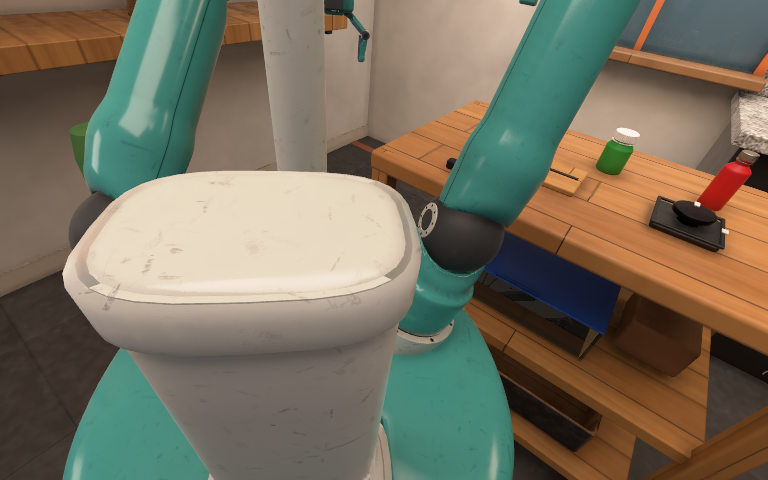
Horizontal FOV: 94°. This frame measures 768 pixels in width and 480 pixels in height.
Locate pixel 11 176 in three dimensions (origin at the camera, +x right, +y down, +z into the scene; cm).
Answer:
(-146.8, -25.0, 140.8)

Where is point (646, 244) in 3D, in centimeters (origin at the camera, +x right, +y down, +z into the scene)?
(50.1, 0.9, 68.2)

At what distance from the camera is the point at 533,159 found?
373mm

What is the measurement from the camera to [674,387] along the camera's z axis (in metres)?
0.89

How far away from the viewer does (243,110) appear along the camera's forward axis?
2074 millimetres

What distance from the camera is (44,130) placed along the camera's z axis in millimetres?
1423

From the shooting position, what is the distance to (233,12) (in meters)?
1.57

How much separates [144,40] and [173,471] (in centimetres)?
45.2

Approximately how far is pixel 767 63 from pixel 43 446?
3.01 meters

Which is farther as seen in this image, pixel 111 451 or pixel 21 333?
pixel 21 333

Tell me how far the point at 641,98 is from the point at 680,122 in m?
0.22

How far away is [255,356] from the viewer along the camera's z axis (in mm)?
145

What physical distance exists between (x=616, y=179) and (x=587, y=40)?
0.66 meters

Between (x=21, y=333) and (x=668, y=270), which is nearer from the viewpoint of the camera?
(x=668, y=270)

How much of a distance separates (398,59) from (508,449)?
265.5 cm

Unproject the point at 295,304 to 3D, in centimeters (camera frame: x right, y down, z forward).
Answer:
(-3.1, 2.3, 12.5)

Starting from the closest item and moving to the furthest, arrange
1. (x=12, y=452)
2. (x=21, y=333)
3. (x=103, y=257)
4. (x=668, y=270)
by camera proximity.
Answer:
(x=103, y=257) < (x=668, y=270) < (x=12, y=452) < (x=21, y=333)

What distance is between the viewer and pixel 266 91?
2136 mm

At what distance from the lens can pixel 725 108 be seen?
1.66 meters

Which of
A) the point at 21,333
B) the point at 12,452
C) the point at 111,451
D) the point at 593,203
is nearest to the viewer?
the point at 111,451

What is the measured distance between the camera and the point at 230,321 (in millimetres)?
123

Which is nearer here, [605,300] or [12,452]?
[605,300]

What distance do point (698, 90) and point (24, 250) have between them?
10.299 feet
